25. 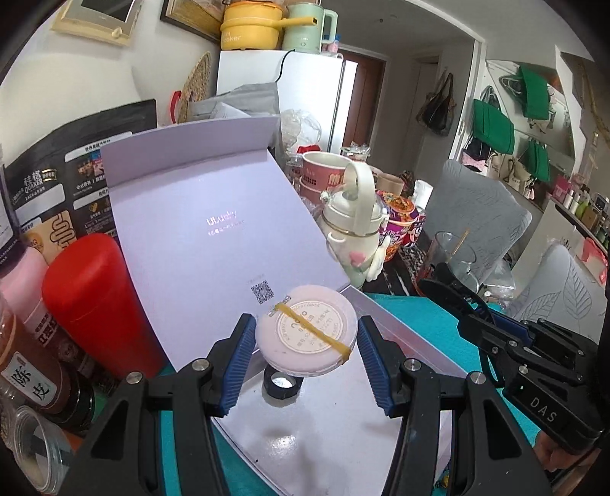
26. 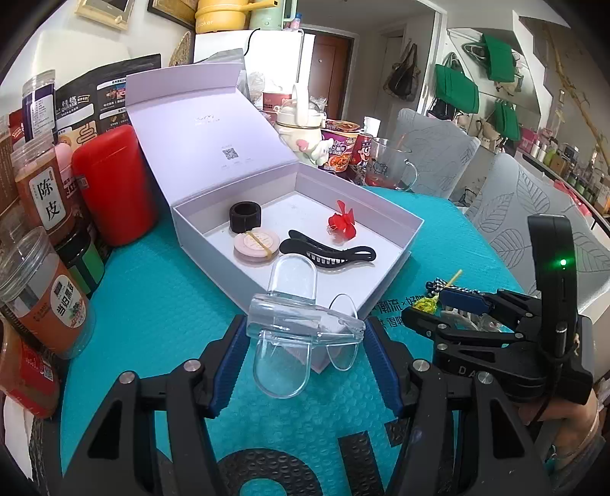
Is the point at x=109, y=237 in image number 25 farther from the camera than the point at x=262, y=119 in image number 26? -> no
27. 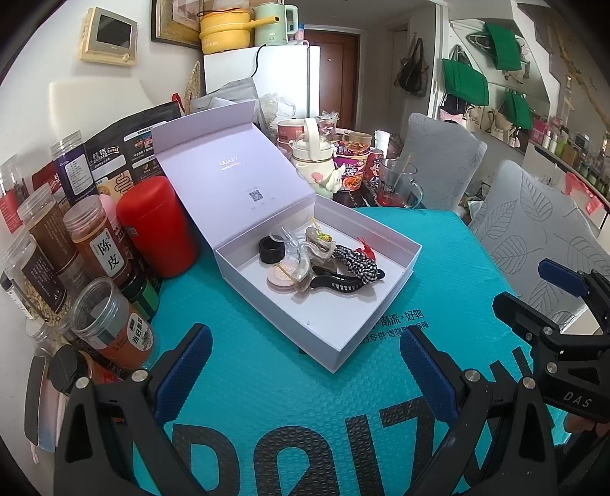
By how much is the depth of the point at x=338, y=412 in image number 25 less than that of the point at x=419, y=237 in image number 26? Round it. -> 13 cm
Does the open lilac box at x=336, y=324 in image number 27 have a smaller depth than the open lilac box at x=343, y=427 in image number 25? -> no
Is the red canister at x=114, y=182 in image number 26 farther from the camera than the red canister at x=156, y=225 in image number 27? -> no
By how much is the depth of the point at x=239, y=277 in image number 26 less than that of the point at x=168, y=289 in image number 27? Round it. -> 15 cm
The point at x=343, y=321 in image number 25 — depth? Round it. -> 11 cm
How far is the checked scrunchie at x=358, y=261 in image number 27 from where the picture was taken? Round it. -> 32 cm
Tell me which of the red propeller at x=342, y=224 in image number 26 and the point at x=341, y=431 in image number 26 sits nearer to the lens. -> the point at x=341, y=431 in image number 26
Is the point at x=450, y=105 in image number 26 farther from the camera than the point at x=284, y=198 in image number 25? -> yes
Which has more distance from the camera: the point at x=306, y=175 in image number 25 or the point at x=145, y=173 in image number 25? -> the point at x=306, y=175 in image number 25
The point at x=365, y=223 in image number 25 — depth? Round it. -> 27 cm
